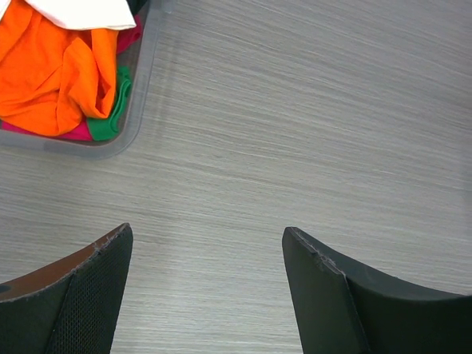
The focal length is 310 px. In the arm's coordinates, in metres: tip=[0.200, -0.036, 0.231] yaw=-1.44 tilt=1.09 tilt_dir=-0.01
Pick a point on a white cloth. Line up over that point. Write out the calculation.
White cloth: at (78, 15)
Spot straight below the gripper: (159, 245)
Offset right in the image ~ -0.090 m
Offset up in the image ~ 0.197 m
Image right, in the arm's axes = (cos(yaw), sin(yaw)) = (cos(-1.44), sin(-1.44)) = (0.130, -0.991)
Image up, in the arm's axes = (-sin(yaw), cos(yaw)) = (0.991, 0.130)
Move = offset right * image right + offset up * image up = -0.090 * (0.130, -0.991) + 0.197 * (0.991, 0.130) = (0.184, 0.115) m
Target = tip + move = (0.200, -0.036) + (0.184, 0.115) = (0.384, 0.079) m
Length of the move = sqrt(0.184**2 + 0.115**2) = 0.217 m
Already lined up (within 0.02 m)? 0.217 >= 0.02, so no
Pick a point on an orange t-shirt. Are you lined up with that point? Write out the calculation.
Orange t-shirt: at (43, 76)
Spot straight below the gripper: (159, 245)
Offset right in the image ~ -0.123 m
Offset up in the image ~ 0.158 m
Image right, in the arm's axes = (cos(yaw), sin(yaw)) = (cos(-1.44), sin(-1.44)) = (0.130, -0.991)
Image up, in the arm's axes = (-sin(yaw), cos(yaw)) = (0.991, 0.130)
Move = offset right * image right + offset up * image up = -0.123 * (0.130, -0.991) + 0.158 * (0.991, 0.130) = (0.141, 0.142) m
Target = tip + move = (0.200, -0.036) + (0.141, 0.142) = (0.341, 0.106) m
Length of the move = sqrt(0.141**2 + 0.142**2) = 0.200 m
Lined up (within 0.02 m)? 0.200 >= 0.02, so no
